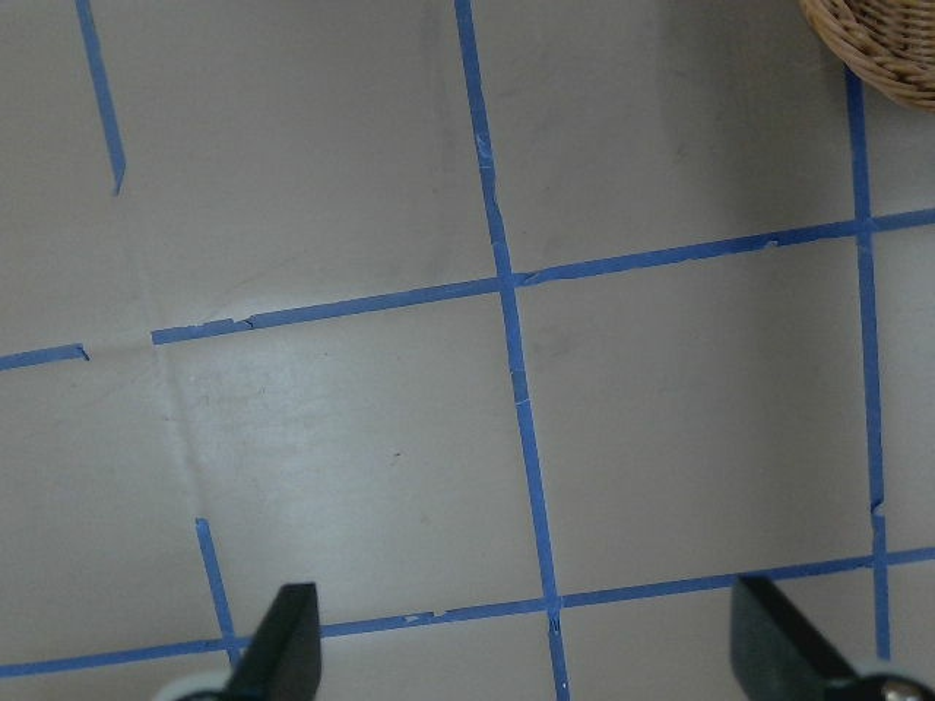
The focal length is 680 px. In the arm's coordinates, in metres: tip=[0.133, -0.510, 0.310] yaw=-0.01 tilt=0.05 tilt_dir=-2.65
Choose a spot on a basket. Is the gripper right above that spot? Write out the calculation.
Basket: at (887, 62)
Going straight down, the gripper lands at: (510, 381)
Error right in the picture ≈ 0.200 m
Error up in the picture ≈ 0.184 m
Picture right, in the arm's axes = (cos(yaw), sin(yaw)) = (cos(-0.01), sin(-0.01)) = (1.000, -0.010)
Picture up, in the arm's axes = (-sin(yaw), cos(yaw)) = (0.010, 1.000)
Move = error right · picture right + error up · picture up = 0.200 · (1.000, -0.010) + 0.184 · (0.010, 1.000) = (0.202, 0.182) m
Target = tip + move = (0.133, -0.510) + (0.202, 0.182) = (0.335, -0.328) m
Distance to move = √(0.202² + 0.182²) = 0.272 m
Lined up (within 0.02 m)? 0.272 ≥ 0.02, so no
